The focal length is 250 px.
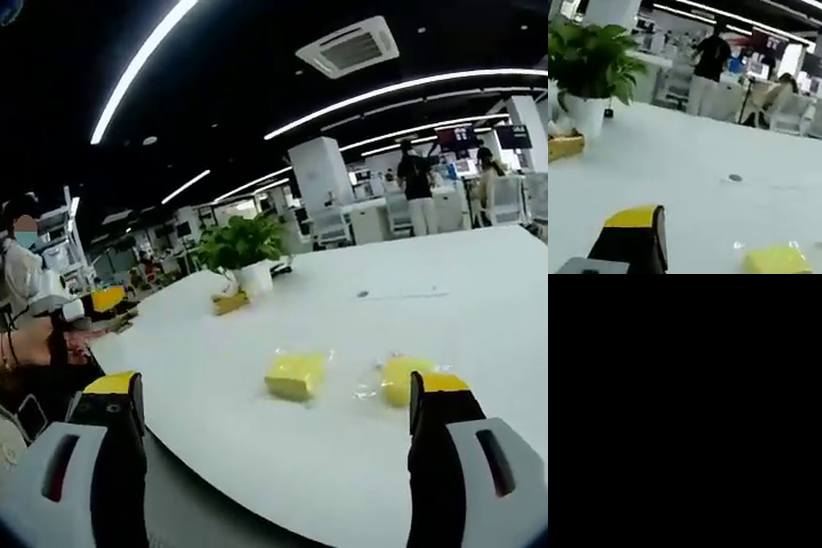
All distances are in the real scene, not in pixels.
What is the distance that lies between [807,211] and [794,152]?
1.577 ft

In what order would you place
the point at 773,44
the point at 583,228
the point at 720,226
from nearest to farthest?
the point at 583,228 < the point at 720,226 < the point at 773,44

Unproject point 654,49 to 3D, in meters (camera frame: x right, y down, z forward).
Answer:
(-0.811, -1.963, 5.580)

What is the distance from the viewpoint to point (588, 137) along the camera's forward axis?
2.241ft

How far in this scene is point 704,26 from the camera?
20.488 feet

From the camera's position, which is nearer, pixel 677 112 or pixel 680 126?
pixel 680 126

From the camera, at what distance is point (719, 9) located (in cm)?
609.7

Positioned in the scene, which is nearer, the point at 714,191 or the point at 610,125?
the point at 714,191

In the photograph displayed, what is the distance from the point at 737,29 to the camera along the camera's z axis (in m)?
6.049

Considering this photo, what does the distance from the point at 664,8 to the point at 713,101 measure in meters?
4.100

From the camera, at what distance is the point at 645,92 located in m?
3.249

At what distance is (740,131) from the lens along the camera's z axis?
114.3 centimetres

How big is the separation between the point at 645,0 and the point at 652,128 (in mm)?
6169

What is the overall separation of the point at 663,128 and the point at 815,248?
685 mm

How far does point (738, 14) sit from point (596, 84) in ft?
21.799

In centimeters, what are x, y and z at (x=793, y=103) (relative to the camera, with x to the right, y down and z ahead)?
(125.3, -37.9, 266.5)

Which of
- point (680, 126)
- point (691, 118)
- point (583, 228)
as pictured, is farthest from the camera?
point (691, 118)

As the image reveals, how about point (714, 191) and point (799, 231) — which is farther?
point (714, 191)

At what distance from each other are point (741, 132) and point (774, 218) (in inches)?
25.62

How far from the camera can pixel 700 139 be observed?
3.070 ft

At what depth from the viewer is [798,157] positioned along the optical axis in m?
0.933

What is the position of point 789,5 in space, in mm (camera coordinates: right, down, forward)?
(2268, -3030, 4729)

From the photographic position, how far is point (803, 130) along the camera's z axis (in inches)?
115.35
